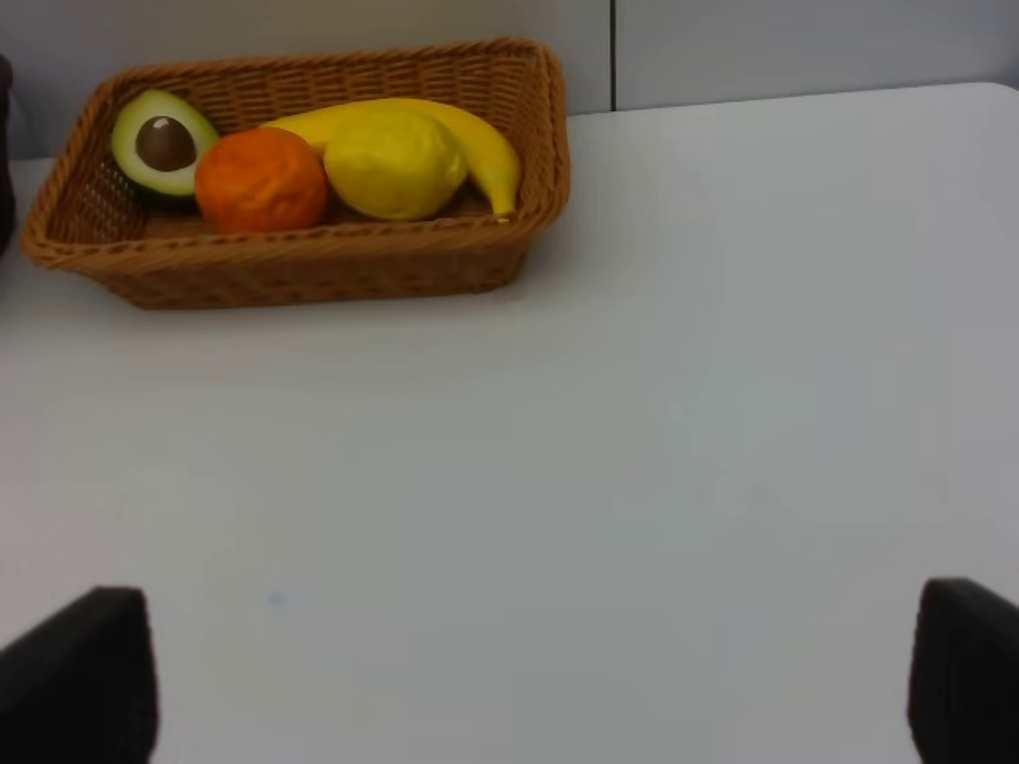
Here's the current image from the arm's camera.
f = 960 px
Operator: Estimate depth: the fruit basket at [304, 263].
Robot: Roughly 50.6 centimetres from the viewpoint.
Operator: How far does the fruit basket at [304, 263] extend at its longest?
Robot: 29.7 centimetres, roughly.
